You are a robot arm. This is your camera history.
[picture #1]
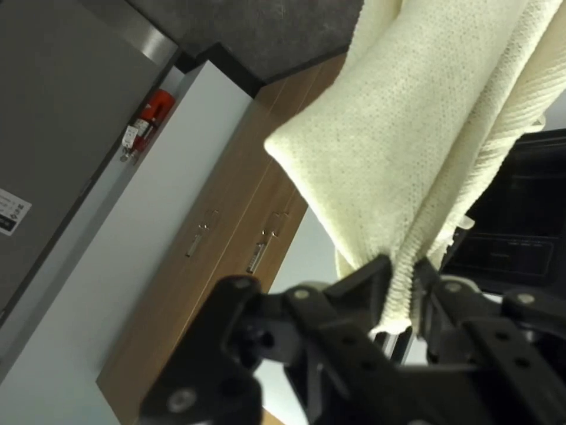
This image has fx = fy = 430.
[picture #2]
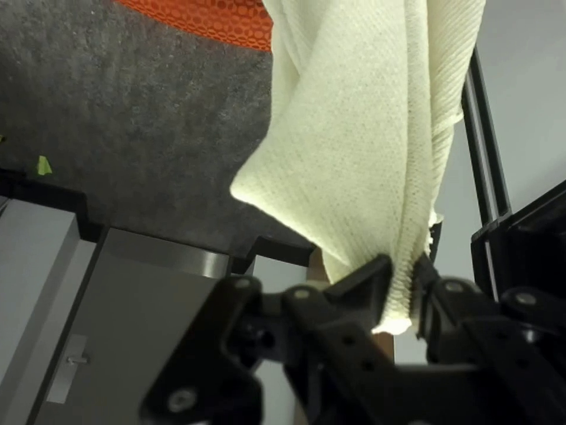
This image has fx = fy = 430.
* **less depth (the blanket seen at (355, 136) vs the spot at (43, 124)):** blanket seen at (355, 136)
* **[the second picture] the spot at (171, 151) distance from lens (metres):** 2.60
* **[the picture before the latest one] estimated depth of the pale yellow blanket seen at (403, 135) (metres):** 0.16
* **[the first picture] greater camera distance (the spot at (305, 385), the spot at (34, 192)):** spot at (34, 192)
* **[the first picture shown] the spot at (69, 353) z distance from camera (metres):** 2.30
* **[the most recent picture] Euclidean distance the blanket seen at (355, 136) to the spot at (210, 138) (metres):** 2.35
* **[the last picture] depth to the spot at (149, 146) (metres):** 2.59
